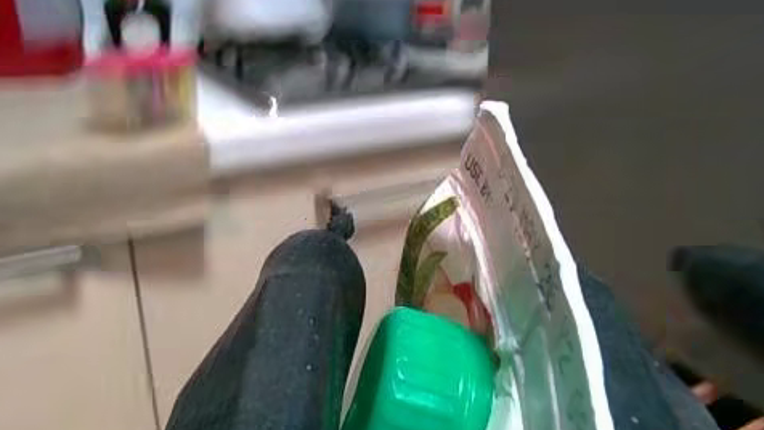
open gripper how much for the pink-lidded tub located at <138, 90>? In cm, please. 9.3
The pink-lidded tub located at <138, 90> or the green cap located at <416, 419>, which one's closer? green cap
